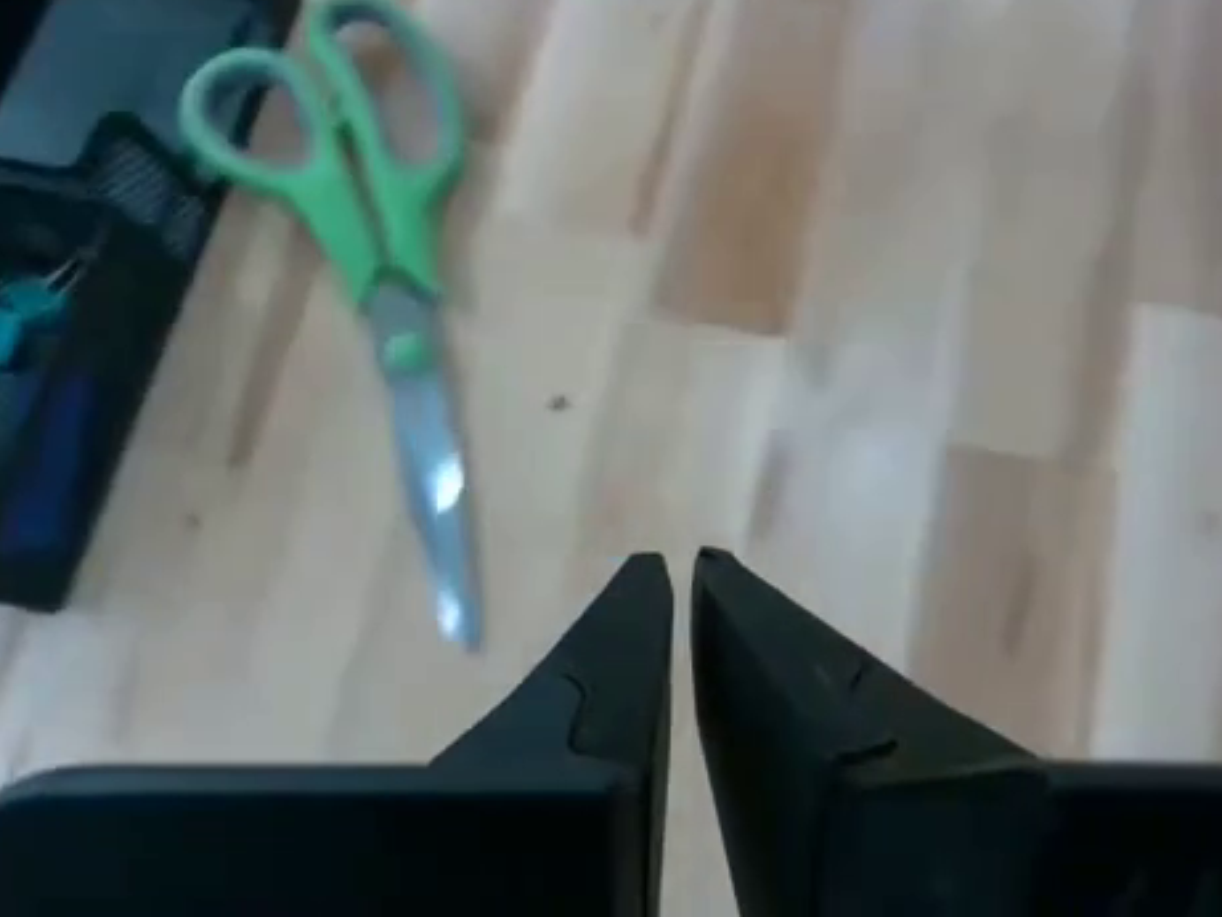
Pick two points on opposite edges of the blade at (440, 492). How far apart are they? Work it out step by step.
Actual span: about 10.3 cm
Endpoints: (395, 284), (475, 647)
Span in the image = sqrt((475 - 395)^2 + (647 - 284)^2) = 372 px
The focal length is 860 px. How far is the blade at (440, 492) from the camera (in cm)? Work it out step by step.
Distance from the camera = focal length * actual span / span in the image = 860 * 10.3 / 372 = 23.8 cm
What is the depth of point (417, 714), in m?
0.214
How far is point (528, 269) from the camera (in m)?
0.244
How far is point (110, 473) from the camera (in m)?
0.235
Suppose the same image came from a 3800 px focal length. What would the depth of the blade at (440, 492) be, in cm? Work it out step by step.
Distance from the camera = focal length * actual span / span in the image = 3800 * 10.3 / 372 = 105.2 cm
